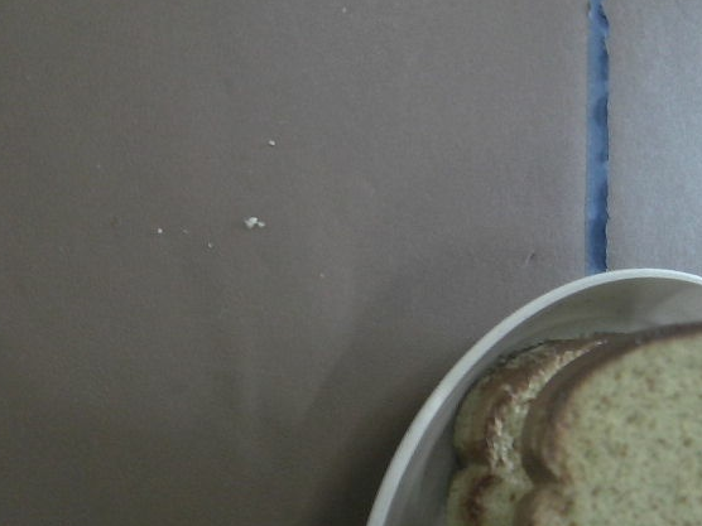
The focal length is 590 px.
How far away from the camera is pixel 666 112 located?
23.0cm

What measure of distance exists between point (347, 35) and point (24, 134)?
0.315 ft

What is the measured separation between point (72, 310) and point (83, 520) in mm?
52

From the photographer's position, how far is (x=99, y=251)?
5.93 inches

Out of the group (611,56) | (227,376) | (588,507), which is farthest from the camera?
(611,56)

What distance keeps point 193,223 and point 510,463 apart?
10.4 cm

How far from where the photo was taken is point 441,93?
0.193 m

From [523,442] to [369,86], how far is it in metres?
0.113

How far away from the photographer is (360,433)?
17.0cm

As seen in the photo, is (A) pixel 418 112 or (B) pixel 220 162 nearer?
(B) pixel 220 162

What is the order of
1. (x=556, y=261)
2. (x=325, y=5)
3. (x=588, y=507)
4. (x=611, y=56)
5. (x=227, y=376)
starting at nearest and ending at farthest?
(x=588, y=507)
(x=227, y=376)
(x=325, y=5)
(x=556, y=261)
(x=611, y=56)

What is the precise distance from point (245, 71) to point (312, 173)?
34 millimetres

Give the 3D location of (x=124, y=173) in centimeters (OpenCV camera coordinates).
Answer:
(-6.0, -2.4, 15.5)

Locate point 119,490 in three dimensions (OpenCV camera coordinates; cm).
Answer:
(-5.8, 5.7, 14.6)

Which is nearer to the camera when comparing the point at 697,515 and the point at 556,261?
the point at 697,515

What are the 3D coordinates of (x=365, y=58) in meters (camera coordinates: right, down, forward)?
(0.005, -0.064, 0.185)

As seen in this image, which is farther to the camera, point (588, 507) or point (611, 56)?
point (611, 56)

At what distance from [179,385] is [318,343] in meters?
0.040

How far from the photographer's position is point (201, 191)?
0.162 m

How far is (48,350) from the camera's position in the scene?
144mm

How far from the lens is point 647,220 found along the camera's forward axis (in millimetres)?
220

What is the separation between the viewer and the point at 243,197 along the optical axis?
16.6 cm

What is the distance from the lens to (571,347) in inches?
6.15
